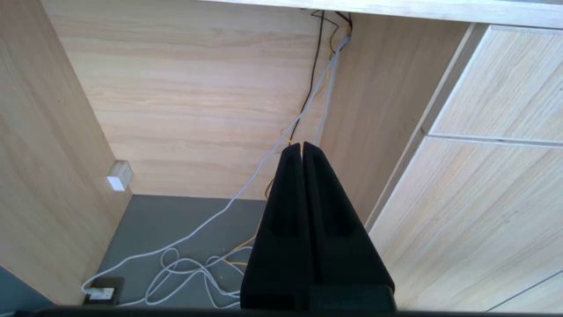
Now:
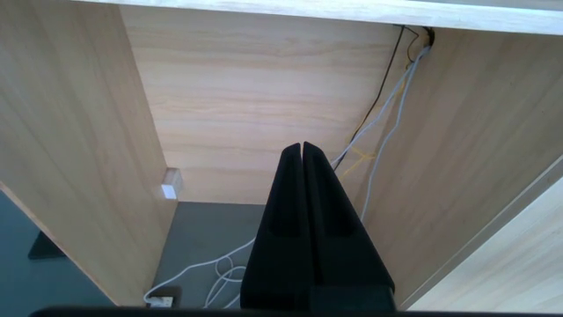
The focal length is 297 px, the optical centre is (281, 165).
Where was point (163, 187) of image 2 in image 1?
[109, 179]
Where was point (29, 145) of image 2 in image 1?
out of view
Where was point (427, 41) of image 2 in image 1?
[349, 32]
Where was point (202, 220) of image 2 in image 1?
[154, 213]
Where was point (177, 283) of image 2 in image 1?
[118, 274]
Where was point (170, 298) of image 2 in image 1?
[111, 289]
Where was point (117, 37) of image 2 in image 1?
[36, 25]
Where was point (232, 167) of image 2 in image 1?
[180, 160]
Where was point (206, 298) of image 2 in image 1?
[147, 290]
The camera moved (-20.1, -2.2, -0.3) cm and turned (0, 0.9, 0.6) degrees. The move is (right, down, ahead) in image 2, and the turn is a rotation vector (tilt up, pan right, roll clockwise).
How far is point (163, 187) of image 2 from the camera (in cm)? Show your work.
Same point in image 1: (109, 179)
Lens distortion: small
Without the rotation = (109, 179) rotated by (0, -0.9, -0.6) degrees = (103, 181)
Parallax in x = 103 - 163 = -60 px
Pixels from centre = 103 - 281 = -178 px
Depth = (focal length * move right - pixels from centre * move ahead) / parallax = (297 * (-20.1) - (-178) * (-0.3)) / (-60) = (-5969.7 - 53.4) / (-60) = -6023.1 / (-60) = 100.4 cm
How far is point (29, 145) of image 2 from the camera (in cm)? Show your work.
Same point in image 1: out of view, so can't triangulate
Estimated depth ≈ 46.5 cm
